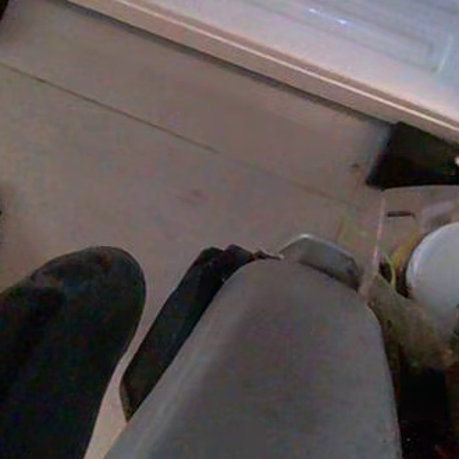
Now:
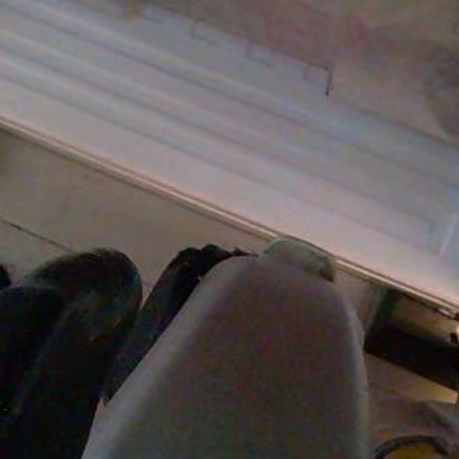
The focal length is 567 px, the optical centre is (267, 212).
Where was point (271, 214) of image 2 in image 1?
[282, 42]
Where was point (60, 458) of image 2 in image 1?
on the gripper
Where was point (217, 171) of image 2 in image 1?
[231, 5]
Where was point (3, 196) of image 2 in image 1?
[25, 51]
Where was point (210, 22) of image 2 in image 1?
out of view
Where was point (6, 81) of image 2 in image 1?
out of view
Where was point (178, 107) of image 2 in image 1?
out of view
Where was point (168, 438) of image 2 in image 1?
on the gripper
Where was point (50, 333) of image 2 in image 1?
on the gripper
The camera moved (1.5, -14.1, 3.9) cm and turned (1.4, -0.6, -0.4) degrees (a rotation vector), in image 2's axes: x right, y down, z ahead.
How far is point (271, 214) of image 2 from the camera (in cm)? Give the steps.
In image 1: (282, 42)
Lens distortion: small
With the camera's turn undone = (282, 42) rotated by (-1.4, 0.6, 0.4) degrees = (289, 57)
Parallax in y = 57 - 214 = -157 px
Pixels from centre = 57 - 212 = -155 px
Depth = (focal length * move down - pixels from centre * move ahead) / parallax = (567 * (-14.1) - (-155) * 3.9) / (-157) = (-7994.7 - (-604.5)) / (-157) = -7390.2 / (-157) = 47.1 cm
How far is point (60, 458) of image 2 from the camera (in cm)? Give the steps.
In image 1: it moves with the camera, so can't triangulate
Depth by eye ≈ 7.6 cm
